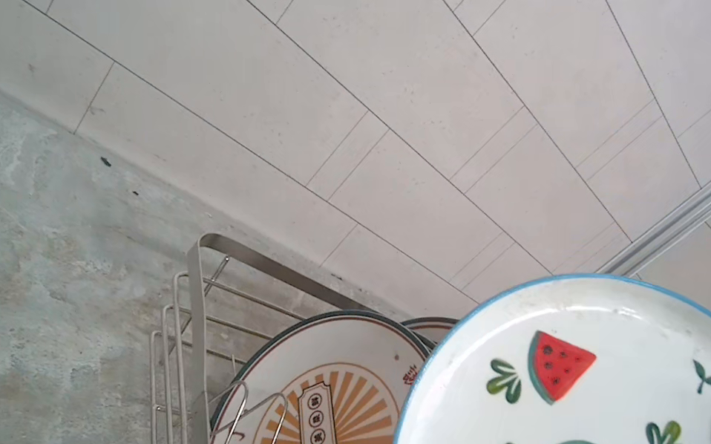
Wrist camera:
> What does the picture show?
Decorated plates, some of them in a metal wire rack, on a mottled grey surface next to a pale tiled area.
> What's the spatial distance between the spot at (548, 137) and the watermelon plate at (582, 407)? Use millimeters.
482 mm
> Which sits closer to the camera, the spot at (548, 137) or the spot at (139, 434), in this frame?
the spot at (139, 434)
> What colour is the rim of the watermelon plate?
Its rim is blue.
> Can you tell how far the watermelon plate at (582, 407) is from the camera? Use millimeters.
247 mm
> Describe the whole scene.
A metal wire rack on a mottled grey surface holds patterned plates, one with an orange sunburst design. In the lower right is a white plate painted with watermelon and green leaves. Pale tiles with thin dark lines fill the upper part of the view, with a metal strip at the right.
